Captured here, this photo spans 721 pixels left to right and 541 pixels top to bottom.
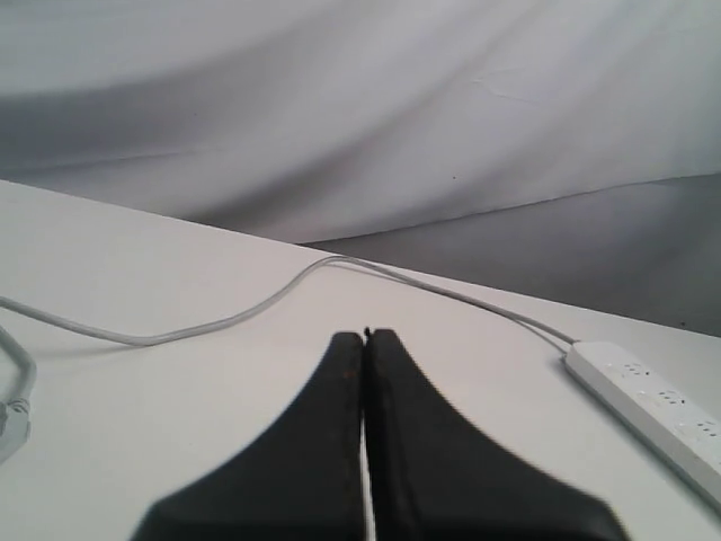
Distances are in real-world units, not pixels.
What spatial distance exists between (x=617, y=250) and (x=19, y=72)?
102.8 centimetres

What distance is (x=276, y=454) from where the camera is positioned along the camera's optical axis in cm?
7.0

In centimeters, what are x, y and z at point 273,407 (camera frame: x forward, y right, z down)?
(43.6, -6.7, 12.7)

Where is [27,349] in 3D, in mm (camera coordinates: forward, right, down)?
(441, -260, 82)

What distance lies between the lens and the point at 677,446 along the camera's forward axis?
1.542 feet

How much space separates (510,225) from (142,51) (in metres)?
0.67

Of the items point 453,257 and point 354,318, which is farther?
point 453,257

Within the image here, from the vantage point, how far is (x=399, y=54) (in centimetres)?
87.1

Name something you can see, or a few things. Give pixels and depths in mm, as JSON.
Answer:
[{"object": "power strip", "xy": [659, 399], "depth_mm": 520}]

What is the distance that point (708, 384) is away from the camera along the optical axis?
0.62m

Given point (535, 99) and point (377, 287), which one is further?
point (535, 99)

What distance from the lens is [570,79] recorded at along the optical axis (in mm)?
893

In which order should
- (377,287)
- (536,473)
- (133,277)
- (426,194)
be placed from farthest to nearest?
(426,194) → (377,287) → (133,277) → (536,473)

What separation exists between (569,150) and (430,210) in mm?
249

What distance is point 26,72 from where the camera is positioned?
2.777 ft

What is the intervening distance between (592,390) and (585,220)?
49.4cm

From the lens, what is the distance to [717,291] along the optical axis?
1.03 metres

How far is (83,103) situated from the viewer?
2.845 ft
